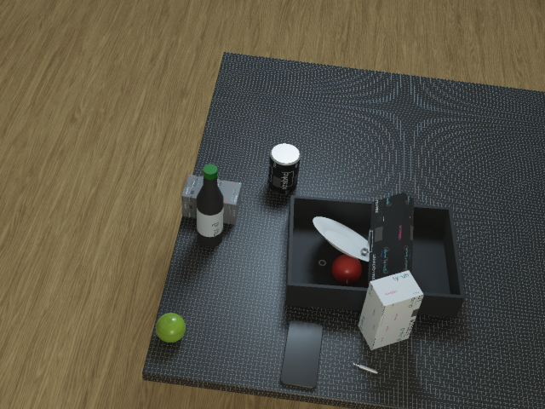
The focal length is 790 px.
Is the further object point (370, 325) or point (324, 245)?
point (324, 245)

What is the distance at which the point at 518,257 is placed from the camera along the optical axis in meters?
1.87

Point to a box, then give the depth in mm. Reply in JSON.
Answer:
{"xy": [391, 236], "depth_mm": 1704}

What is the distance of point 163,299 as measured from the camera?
1.72 meters

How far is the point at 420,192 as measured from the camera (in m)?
1.99

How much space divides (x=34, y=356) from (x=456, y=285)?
4.982 ft

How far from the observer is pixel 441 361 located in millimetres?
1664

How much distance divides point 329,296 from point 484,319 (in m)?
0.35

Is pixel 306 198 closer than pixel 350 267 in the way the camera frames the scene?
No

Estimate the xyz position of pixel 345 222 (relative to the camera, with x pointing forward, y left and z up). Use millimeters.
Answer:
(1900, -175, -44)

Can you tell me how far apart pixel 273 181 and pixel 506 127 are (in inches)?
27.77

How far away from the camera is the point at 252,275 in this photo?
5.844 ft

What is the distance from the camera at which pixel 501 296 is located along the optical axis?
1.79 m

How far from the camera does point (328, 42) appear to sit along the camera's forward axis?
3.87 metres

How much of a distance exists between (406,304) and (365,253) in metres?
0.22

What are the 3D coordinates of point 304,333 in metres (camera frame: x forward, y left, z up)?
(1.679, -0.068, -0.275)

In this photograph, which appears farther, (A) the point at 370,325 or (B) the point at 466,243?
(B) the point at 466,243

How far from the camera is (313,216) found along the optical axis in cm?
189.3
